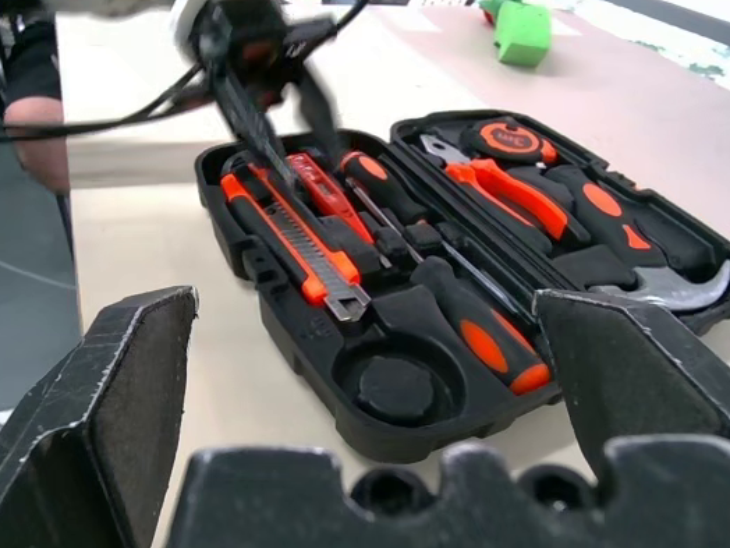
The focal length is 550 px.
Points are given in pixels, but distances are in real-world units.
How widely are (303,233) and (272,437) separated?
116 mm

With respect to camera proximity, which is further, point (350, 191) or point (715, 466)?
point (350, 191)

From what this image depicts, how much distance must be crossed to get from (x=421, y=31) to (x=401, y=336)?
58.1cm

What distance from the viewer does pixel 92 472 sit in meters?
0.058

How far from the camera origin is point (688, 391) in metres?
0.065

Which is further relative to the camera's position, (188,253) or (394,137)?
(394,137)

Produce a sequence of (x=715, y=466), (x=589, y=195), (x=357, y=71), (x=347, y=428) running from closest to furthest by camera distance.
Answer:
(x=715, y=466) < (x=347, y=428) < (x=589, y=195) < (x=357, y=71)

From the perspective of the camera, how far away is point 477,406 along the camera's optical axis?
0.781 ft

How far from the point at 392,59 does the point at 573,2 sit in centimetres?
53.9

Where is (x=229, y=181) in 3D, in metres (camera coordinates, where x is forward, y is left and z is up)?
(0.328, 0.082, 0.056)

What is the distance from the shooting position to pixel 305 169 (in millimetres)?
359

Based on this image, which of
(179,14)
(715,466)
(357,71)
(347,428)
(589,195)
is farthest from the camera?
(357,71)

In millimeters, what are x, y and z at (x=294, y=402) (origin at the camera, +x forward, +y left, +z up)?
(251, 33, -59)

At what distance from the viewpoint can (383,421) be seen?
0.235 metres

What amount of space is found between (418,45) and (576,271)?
45.2 cm

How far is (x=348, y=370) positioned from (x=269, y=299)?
0.171 feet

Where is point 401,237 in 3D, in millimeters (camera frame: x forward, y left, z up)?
(322, -21, 21)

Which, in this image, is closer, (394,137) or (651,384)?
(651,384)

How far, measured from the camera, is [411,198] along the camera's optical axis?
365 millimetres

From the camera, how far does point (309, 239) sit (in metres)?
0.301

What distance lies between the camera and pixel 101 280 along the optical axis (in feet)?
0.951

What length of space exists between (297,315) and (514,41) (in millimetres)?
505

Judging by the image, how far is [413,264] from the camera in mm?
316
